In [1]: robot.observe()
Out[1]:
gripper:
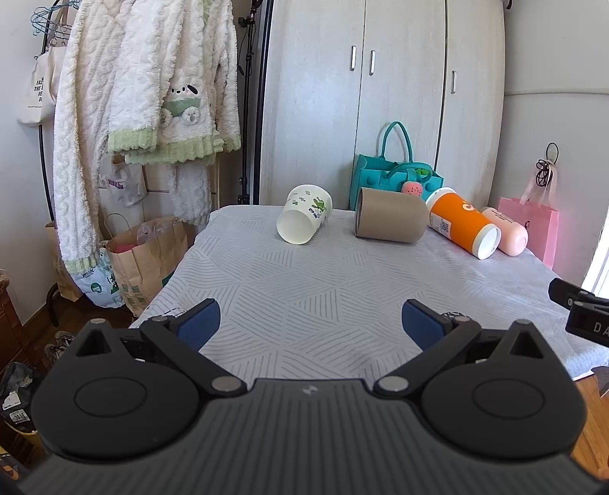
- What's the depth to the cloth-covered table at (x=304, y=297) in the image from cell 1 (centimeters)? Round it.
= 28
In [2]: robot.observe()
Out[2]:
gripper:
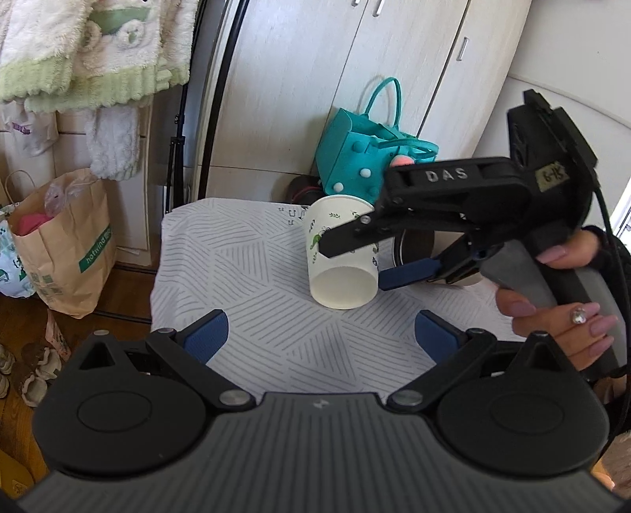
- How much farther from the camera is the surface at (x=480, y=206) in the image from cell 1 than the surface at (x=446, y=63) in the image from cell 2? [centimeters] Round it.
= 36
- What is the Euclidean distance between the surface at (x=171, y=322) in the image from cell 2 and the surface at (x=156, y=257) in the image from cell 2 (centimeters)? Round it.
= 101
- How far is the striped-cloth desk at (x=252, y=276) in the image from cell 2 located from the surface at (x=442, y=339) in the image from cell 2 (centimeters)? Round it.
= 16
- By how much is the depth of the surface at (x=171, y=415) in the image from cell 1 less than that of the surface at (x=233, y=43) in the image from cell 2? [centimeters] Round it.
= 37
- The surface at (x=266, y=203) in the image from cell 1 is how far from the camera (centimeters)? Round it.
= 103
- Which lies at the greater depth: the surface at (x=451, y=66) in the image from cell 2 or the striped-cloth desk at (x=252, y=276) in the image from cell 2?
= surface at (x=451, y=66) in the image from cell 2
